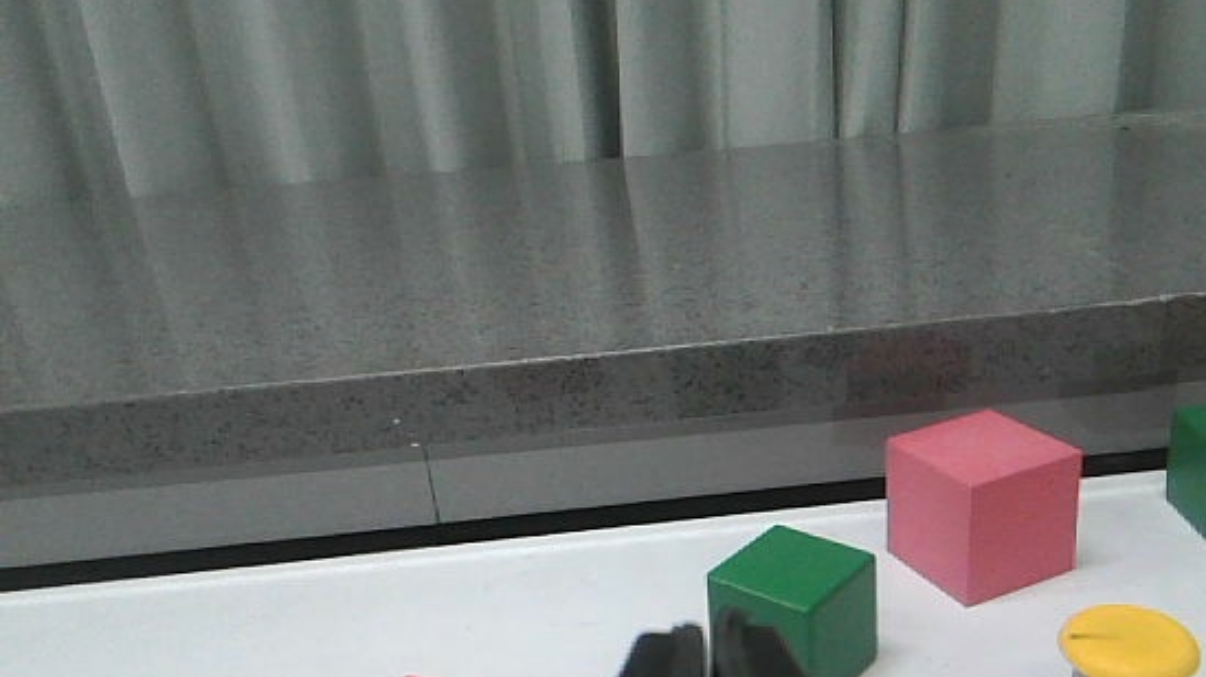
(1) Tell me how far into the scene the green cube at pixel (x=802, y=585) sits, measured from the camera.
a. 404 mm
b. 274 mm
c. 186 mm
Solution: a.
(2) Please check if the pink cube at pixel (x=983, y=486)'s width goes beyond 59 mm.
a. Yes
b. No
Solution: a.
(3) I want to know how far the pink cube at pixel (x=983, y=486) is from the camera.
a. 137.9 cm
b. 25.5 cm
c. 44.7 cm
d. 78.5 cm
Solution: c.
